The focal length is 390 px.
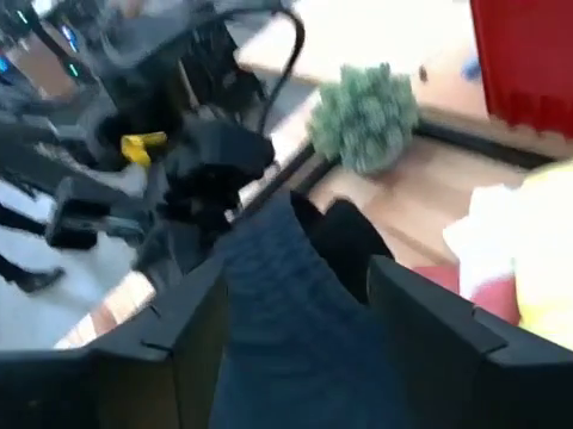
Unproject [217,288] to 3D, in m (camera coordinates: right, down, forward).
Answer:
(-0.015, 0.017, 0.086)

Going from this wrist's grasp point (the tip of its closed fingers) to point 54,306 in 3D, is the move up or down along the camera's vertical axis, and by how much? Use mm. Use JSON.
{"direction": "down", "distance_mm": 498}

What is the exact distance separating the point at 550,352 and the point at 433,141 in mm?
534

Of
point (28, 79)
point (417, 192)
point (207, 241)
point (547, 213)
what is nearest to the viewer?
point (207, 241)

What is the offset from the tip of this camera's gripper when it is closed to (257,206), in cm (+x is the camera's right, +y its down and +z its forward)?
(-5.4, -3.1, 52.7)

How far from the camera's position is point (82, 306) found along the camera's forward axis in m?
1.97

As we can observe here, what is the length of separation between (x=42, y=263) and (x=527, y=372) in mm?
2870

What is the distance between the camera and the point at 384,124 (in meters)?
0.47

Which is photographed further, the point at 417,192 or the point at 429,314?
the point at 417,192

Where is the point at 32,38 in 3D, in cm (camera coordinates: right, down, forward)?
(-116.5, -80.8, 170.6)

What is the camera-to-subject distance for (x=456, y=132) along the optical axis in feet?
1.76

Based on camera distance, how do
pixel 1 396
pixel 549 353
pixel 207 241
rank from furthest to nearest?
pixel 207 241
pixel 549 353
pixel 1 396

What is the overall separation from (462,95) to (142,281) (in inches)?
23.20

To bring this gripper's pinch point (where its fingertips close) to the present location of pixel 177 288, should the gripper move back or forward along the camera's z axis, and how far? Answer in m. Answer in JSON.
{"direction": "back", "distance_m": 0.029}

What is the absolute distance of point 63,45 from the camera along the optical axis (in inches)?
68.50

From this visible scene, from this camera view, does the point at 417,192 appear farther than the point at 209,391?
Yes

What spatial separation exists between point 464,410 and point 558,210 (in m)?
0.34

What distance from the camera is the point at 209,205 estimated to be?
0.28 metres

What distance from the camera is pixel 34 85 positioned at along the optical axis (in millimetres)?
1813

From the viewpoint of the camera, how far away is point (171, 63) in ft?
0.84

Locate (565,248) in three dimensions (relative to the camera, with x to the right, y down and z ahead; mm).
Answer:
(223, 27, 319)

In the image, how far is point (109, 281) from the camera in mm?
1987

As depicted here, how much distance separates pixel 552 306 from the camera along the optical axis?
29.5 cm

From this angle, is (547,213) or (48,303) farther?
(48,303)

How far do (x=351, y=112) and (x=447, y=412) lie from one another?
444 mm

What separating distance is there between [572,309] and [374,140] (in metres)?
0.27

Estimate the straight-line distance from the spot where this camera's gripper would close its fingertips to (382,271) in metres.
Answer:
0.02
